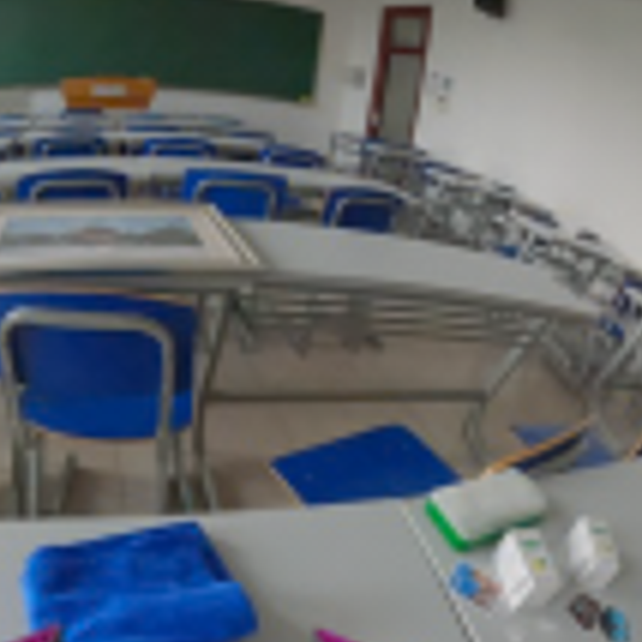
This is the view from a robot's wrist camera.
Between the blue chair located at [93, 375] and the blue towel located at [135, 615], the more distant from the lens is the blue chair.
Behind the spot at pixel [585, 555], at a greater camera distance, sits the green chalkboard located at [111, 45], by 5.10 m.
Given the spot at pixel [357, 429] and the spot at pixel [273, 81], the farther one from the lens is the spot at pixel [273, 81].
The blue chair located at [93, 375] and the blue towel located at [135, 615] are 0.62 m apart.
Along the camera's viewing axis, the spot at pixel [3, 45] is 4.91 m out.
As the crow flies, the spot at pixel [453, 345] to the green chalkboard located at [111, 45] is 5.50 m.
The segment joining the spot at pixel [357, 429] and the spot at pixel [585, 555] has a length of 1.60 m.
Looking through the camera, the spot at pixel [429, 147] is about 5.98 m away.
